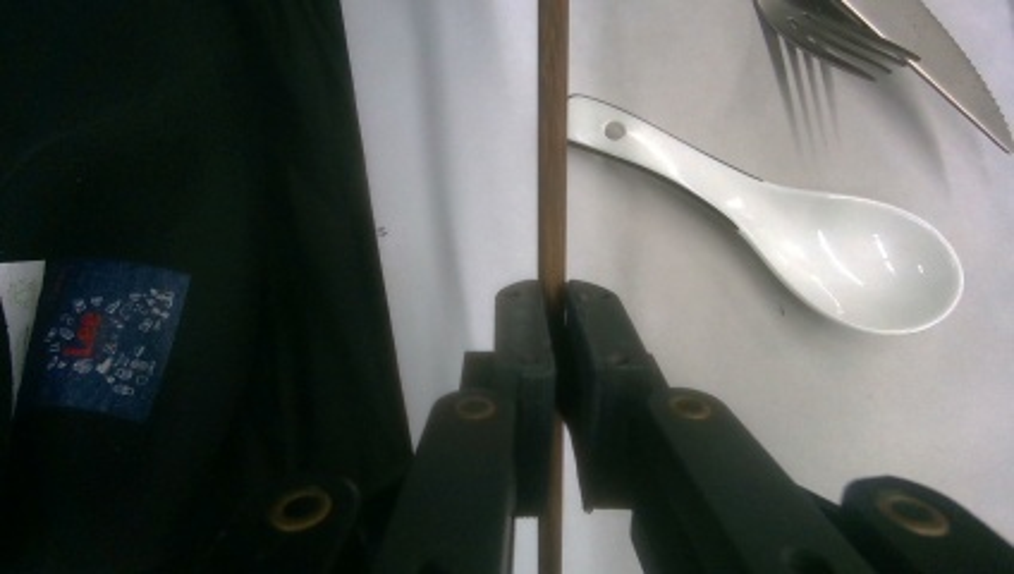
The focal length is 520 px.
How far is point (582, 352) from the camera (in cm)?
7.9
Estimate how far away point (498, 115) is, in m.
0.169
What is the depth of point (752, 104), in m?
0.178
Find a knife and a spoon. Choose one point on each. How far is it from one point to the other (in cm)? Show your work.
Knife: at (969, 94), depth ≈ 16.7 cm
Spoon: at (857, 257), depth ≈ 17.1 cm
Gap across the image ≈ 6.2 cm
Depth gap = 17.1 − 16.7 = 0.4 cm
Straight-line distance = √(gap across the image² + depth gap²) = √(6.2² + 0.4²) = 6.2 cm
